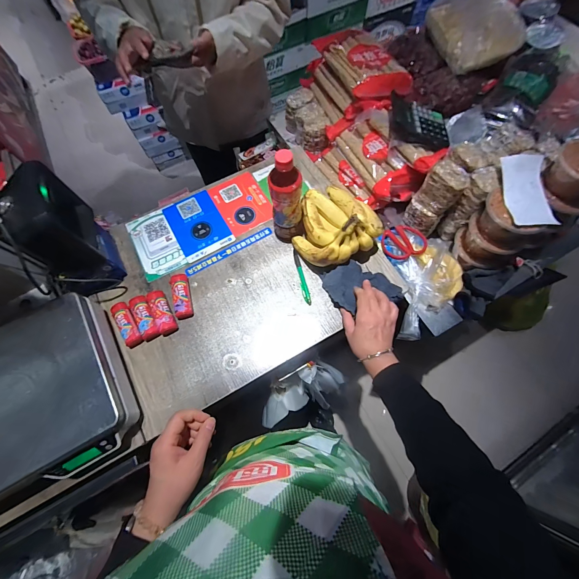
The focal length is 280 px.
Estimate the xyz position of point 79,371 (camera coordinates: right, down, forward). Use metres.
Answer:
(-0.350, 0.136, 0.467)

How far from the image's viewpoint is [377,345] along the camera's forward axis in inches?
19.95

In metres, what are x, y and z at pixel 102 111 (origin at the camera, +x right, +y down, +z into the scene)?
(-1.394, -1.332, 2.087)

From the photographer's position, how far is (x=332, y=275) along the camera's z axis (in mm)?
589

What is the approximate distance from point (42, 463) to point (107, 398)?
0.12m

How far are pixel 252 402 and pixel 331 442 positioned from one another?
25.26 inches

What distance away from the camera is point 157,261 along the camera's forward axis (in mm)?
649

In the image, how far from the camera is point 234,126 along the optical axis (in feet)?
3.00

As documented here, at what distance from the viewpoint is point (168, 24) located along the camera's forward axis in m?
0.68

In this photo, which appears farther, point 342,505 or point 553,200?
point 553,200

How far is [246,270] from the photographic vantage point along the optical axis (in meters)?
0.63

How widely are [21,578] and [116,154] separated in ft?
7.09

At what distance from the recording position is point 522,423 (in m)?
1.36

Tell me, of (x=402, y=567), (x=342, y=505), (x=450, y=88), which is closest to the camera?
(x=402, y=567)

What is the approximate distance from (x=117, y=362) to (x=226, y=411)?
0.60m

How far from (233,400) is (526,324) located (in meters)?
1.52

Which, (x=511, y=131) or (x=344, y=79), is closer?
(x=511, y=131)

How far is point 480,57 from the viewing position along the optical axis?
66.2 cm

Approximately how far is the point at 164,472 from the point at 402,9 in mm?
2526

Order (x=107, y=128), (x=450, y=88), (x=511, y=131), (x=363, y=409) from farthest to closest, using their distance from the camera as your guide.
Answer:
1. (x=107, y=128)
2. (x=363, y=409)
3. (x=450, y=88)
4. (x=511, y=131)

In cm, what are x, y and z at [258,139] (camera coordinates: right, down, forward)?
(-10.8, -52.1, 97.1)

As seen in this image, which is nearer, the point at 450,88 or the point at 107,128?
the point at 450,88

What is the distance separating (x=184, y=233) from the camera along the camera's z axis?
670mm
